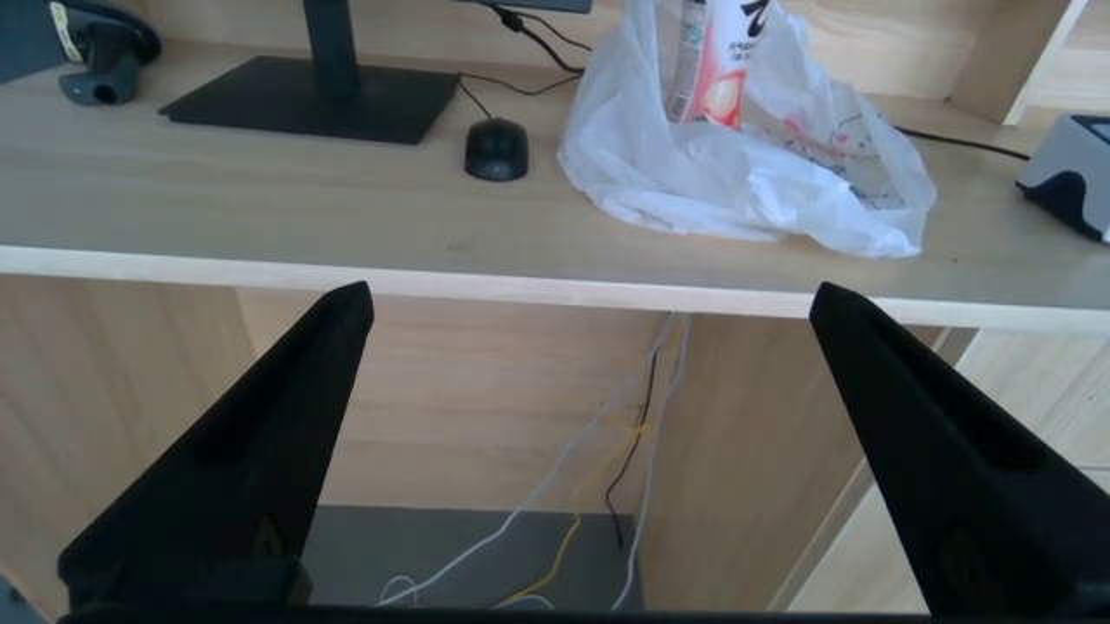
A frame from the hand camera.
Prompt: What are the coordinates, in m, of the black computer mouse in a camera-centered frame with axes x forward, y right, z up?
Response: (0.460, -0.048, 0.153)

